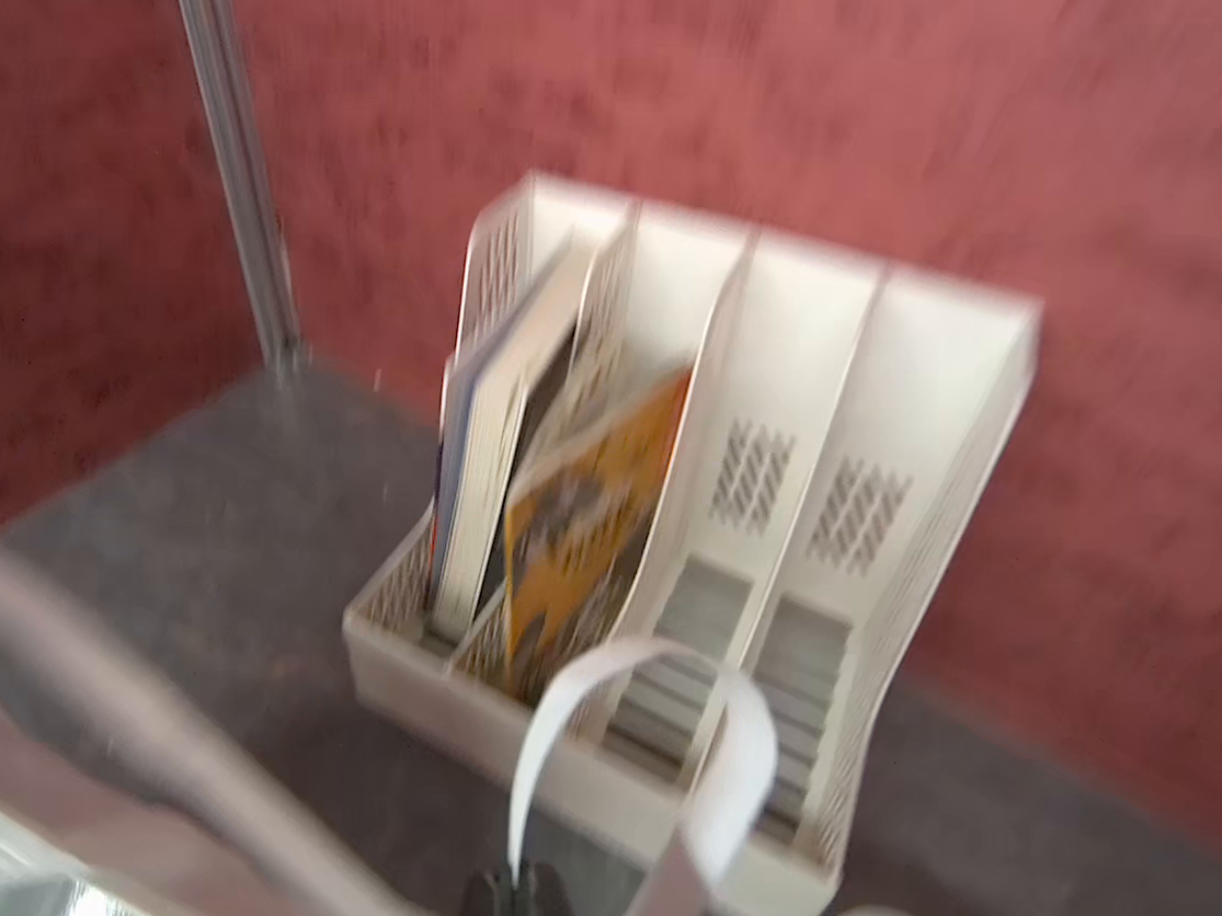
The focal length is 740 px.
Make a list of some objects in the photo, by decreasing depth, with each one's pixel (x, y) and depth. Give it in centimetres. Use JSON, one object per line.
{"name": "yellow book", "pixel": [579, 519], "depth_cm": 43.4}
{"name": "white book", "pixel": [466, 366], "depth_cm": 42.0}
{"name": "white book", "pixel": [524, 374], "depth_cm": 41.8}

